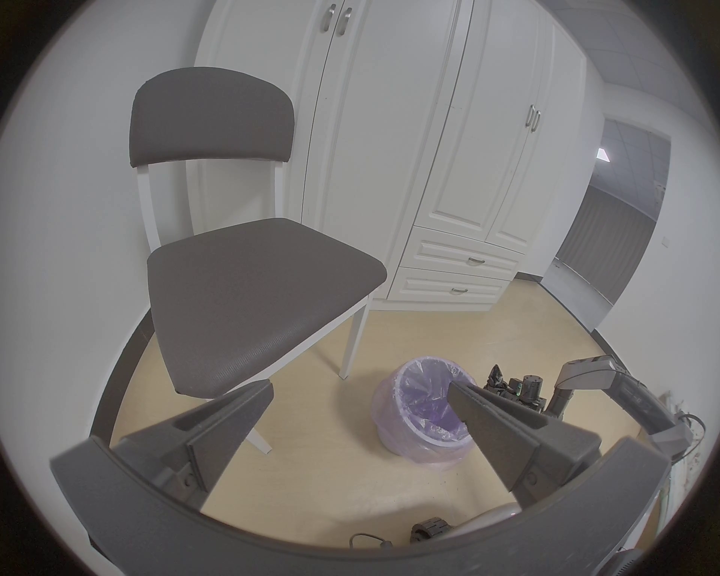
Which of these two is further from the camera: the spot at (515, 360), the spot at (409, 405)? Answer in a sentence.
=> The spot at (515, 360) sits farther back.
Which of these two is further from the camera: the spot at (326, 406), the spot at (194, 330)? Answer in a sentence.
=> The spot at (326, 406) sits farther back.
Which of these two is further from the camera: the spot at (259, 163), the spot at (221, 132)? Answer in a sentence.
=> The spot at (259, 163) sits farther back.
